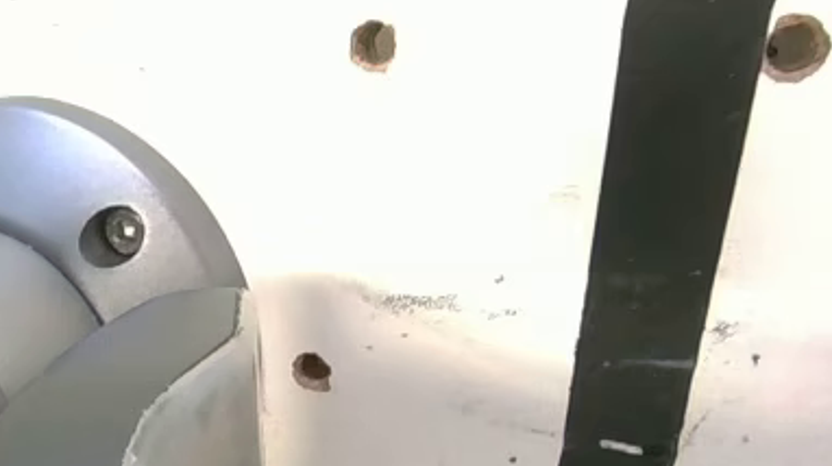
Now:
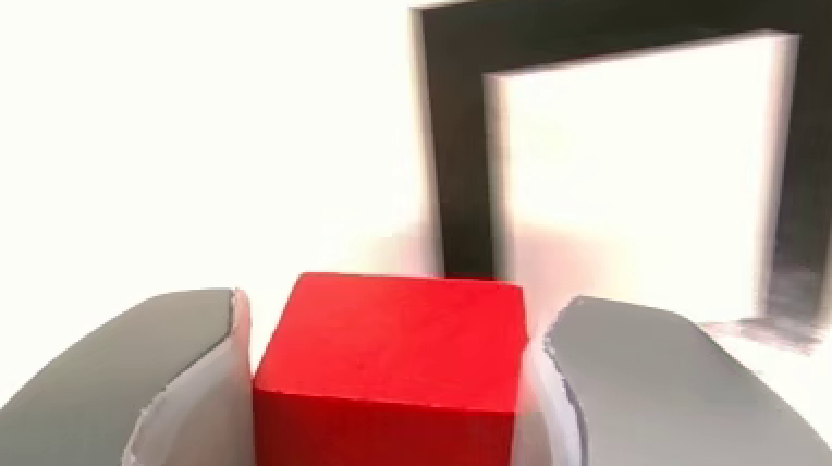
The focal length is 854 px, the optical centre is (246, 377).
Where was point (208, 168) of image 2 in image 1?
out of view
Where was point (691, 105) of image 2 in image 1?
out of view
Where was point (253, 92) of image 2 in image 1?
out of view
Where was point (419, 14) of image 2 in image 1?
out of view
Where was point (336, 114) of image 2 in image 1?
out of view
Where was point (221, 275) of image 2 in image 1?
out of view
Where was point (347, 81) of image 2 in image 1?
out of view
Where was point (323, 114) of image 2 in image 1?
out of view
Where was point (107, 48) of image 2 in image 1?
out of view
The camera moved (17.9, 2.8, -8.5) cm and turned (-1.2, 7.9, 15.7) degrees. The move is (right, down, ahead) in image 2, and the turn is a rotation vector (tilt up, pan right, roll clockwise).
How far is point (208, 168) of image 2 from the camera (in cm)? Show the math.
Match in image 1: out of view, so can't triangulate
Depth by eye ~ 22.2 cm
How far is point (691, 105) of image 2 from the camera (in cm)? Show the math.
Match in image 1: out of view, so can't triangulate
Depth by eye ~ 19.4 cm
